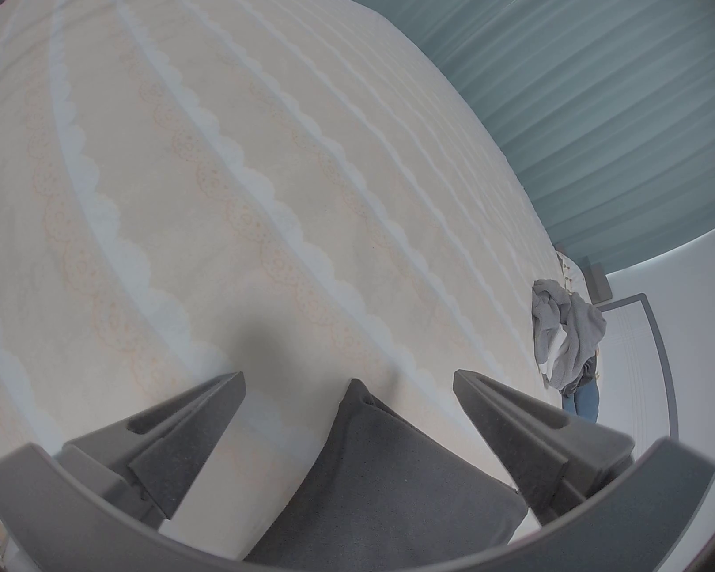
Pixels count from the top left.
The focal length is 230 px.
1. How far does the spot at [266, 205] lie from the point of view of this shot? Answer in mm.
118 mm from the camera.
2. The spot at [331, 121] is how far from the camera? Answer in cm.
The depth is 16.9 cm.
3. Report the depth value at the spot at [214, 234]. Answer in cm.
That's 9.7 cm.
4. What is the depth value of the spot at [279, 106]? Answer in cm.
It's roughly 13.9 cm from the lens.
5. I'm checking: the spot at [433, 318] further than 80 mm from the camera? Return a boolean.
true
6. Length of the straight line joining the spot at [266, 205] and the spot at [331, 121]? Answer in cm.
About 11.4 cm.
